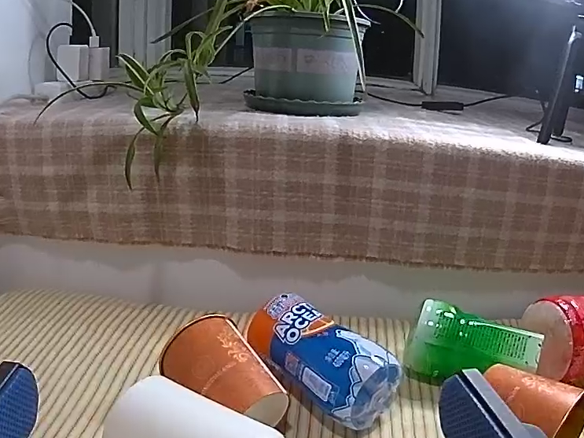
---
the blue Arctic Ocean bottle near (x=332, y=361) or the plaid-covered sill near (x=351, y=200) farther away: The plaid-covered sill
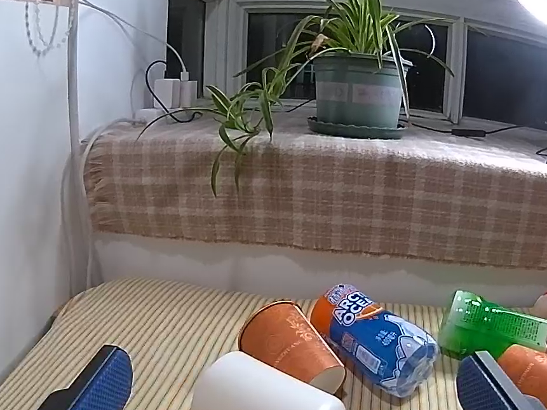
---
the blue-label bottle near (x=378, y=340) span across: 6.3 cm
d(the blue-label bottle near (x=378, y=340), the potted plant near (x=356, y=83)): 34.8 cm
